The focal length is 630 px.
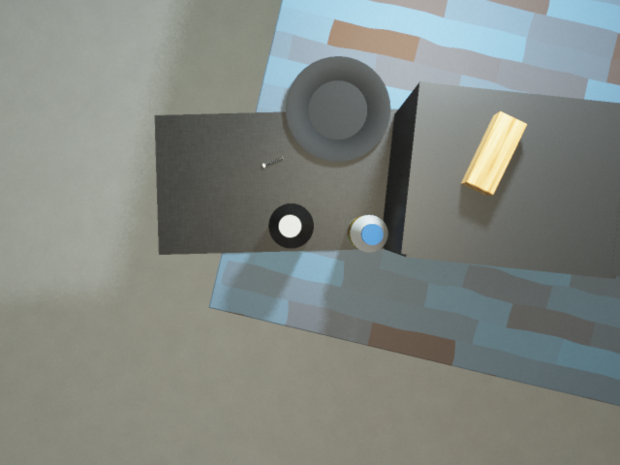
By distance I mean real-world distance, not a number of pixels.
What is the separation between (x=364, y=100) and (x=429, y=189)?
28.9 centimetres

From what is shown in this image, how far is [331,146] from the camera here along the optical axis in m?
1.021

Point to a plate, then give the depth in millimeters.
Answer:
(338, 108), 1026 millimeters

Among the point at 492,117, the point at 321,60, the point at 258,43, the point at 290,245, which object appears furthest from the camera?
the point at 258,43

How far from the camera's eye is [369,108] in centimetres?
102.5

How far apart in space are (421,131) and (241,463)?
1502 mm

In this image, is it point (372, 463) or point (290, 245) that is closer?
point (290, 245)

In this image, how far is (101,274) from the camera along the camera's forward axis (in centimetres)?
197.1

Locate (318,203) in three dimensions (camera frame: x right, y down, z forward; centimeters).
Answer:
(1.3, -4.7, 103.3)

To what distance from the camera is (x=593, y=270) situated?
2.608 feet

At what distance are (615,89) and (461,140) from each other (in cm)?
40.9

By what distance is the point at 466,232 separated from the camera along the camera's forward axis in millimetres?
794

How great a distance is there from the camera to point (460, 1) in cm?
103.1

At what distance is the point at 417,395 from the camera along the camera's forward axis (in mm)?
1976

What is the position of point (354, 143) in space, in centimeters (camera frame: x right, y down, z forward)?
(7.1, -14.3, 102.1)

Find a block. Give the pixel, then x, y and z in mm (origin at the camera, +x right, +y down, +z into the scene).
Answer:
(494, 153), at (222, -95, 762)

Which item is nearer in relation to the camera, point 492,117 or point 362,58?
point 492,117

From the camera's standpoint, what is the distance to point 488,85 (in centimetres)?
103.3

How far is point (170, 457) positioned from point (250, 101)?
113.9 centimetres
